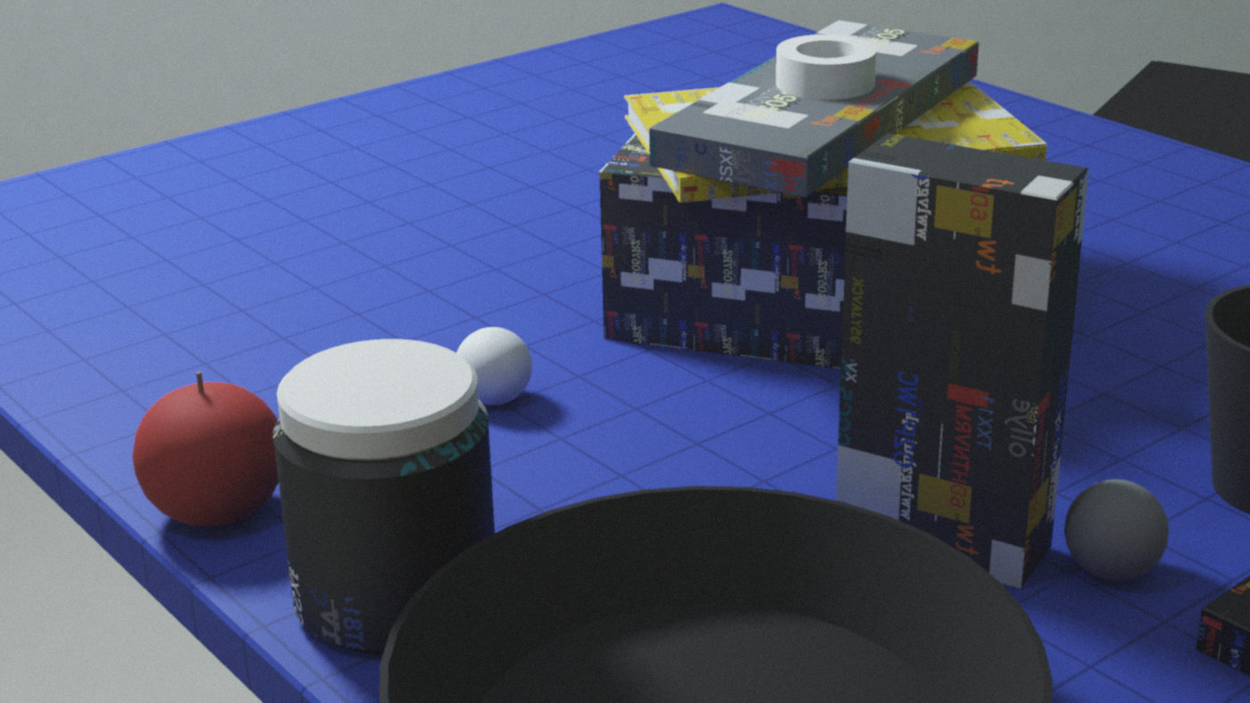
how far away is the spot at pixel (918, 475) from the camera in this shot
0.780 metres
Please report the distance between the lens and the box at (959, 343).
0.744 metres
Quick one: depth of the ball at (1116, 530)?
0.756 metres
Who's closer to the camera, the spot at pixel (987, 165) or the spot at pixel (724, 484)?
The spot at pixel (987, 165)
Tell me how far into the scene the spot at pixel (968, 231) sits, measured from the camera.
0.722 metres
How far is the box at (959, 343) away from the spot at pixel (771, 229)?
0.213 metres
